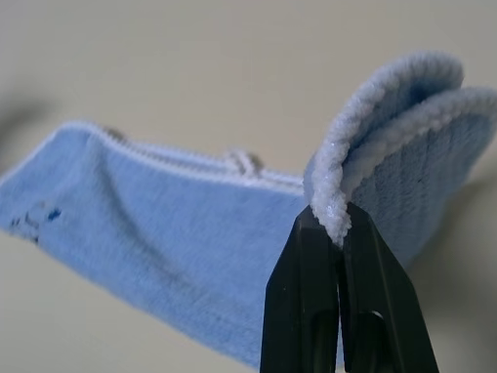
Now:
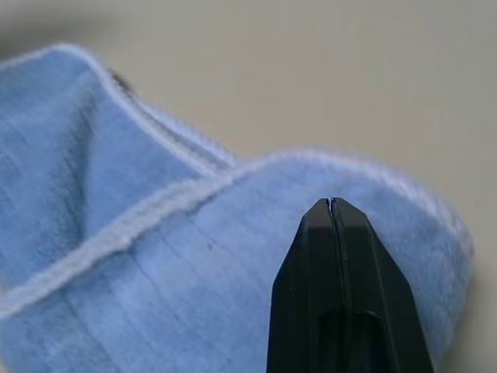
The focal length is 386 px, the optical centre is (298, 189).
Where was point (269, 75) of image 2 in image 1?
[211, 89]
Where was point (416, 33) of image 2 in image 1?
[302, 16]
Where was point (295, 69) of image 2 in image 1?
[227, 78]
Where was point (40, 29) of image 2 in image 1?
[43, 118]
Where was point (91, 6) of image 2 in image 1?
[70, 86]
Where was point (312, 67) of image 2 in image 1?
[238, 72]
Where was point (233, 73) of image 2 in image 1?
[187, 98]
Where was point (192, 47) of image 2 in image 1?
[152, 89]
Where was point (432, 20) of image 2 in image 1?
[310, 0]
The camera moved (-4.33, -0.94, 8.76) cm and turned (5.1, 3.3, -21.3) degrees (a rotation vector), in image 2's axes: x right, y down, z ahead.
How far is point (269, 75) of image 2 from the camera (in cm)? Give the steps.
Match in image 1: (211, 89)
Lens distortion: small
With the camera's turn undone = (211, 89) rotated by (-5.1, -3.3, 21.3) degrees = (226, 95)
Parallax in x = 226 - 269 = -43 px
Pixels from centre = 226 - 298 = -72 px
Depth = (focal length * move right - pixels from centre * move ahead) / parallax = (386 * (-4.33) - (-72) * 8.76) / (-43) = (-1671.38 - (-630.72)) / (-43) = -1040.66 / (-43) = 24.2 cm
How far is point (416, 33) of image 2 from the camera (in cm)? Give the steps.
Match in image 1: (302, 16)
Lens distortion: small
With the camera's turn undone = (302, 16) rotated by (-5.1, -3.3, 21.3) degrees = (335, 64)
Parallax in x = 335 - 416 = -81 px
Pixels from centre = 335 - 298 = 37 px
Depth = (focal length * move right - pixels from centre * move ahead) / parallax = (386 * (-4.33) - 37 * 8.76) / (-81) = (-1671.38 - 324.12) / (-81) = -1995.5 / (-81) = 24.6 cm
